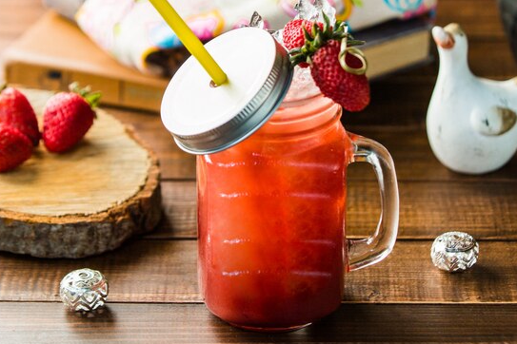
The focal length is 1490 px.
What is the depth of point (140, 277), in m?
0.870
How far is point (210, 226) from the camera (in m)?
0.797
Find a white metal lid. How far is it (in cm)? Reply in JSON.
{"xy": [231, 99], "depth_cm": 74.1}
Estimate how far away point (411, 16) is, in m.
1.085
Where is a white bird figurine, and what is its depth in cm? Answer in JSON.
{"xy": [472, 111], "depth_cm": 94.8}
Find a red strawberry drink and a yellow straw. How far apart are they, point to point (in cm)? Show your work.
Red strawberry drink: pixel (288, 210), depth ≈ 78.0 cm
Yellow straw: pixel (174, 21), depth ≈ 74.5 cm
Gap across the image ≈ 11.1 cm
Depth gap = 78.0 - 74.5 = 3.5 cm
Distance = sqrt(gap across the image^2 + depth gap^2) = sqrt(11.1^2 + 3.5^2) = 11.6 cm
